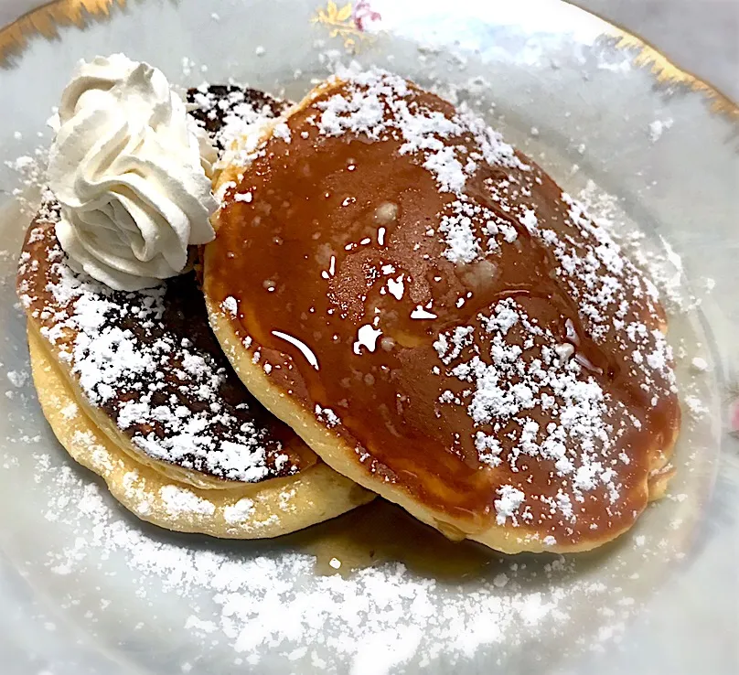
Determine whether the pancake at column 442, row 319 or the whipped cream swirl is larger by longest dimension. pancake
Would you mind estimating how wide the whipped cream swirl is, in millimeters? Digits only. 36
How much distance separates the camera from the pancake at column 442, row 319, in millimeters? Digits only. 245
